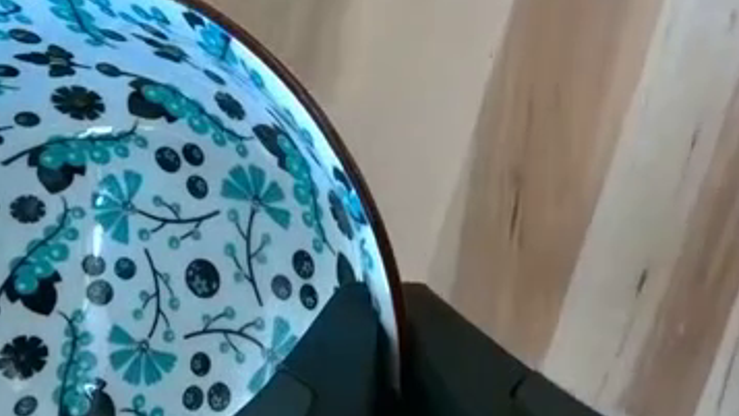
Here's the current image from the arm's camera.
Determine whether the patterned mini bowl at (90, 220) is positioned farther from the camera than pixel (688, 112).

Nope.

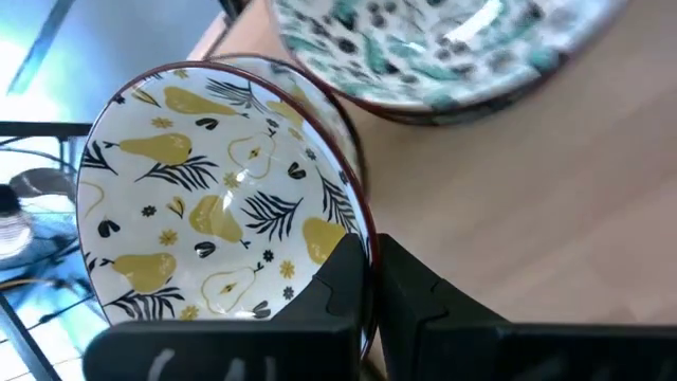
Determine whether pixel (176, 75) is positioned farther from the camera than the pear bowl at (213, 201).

Nope.

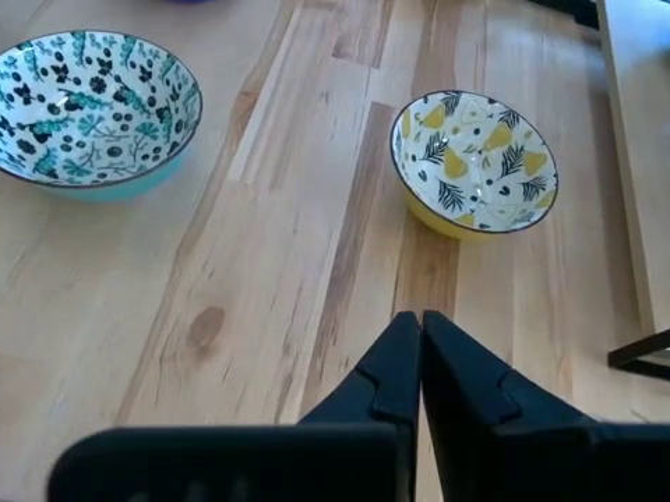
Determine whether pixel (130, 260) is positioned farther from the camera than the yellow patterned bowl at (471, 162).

Nope.

